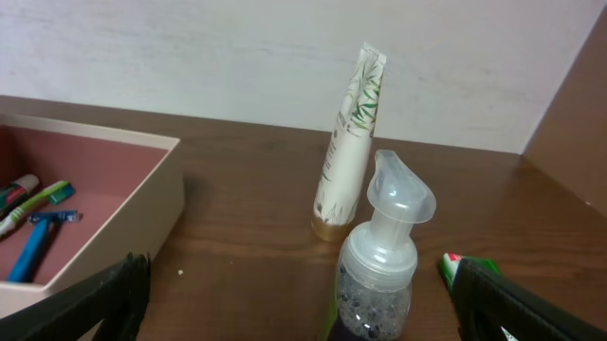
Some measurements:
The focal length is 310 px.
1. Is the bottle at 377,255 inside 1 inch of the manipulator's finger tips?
No.
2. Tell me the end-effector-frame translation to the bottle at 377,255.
Right: 4.1 cm, then down: 4.0 cm, then forward: 6.0 cm.
